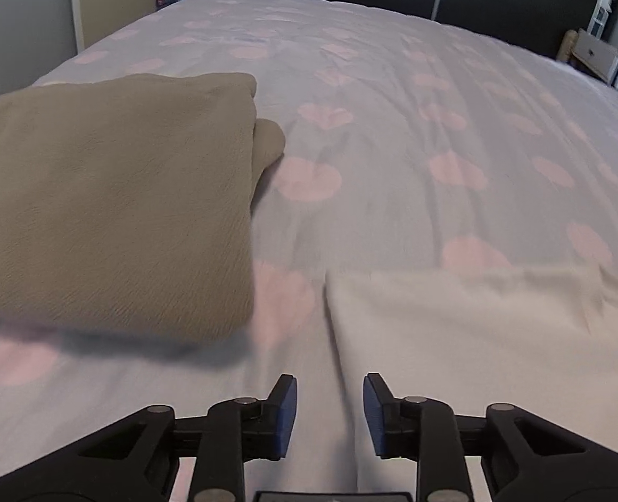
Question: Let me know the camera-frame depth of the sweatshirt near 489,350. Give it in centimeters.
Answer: Looks like 25.5 centimeters.

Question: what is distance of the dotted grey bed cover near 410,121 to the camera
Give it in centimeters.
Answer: It's roughly 48.8 centimeters from the lens.

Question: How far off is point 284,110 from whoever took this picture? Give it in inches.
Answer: I'd say 18.5 inches.

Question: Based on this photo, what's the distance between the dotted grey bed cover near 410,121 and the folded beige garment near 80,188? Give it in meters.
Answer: Around 0.402 meters, point to point.

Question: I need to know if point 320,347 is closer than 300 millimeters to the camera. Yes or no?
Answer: Yes.

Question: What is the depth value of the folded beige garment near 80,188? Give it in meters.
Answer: 0.230 meters or so.

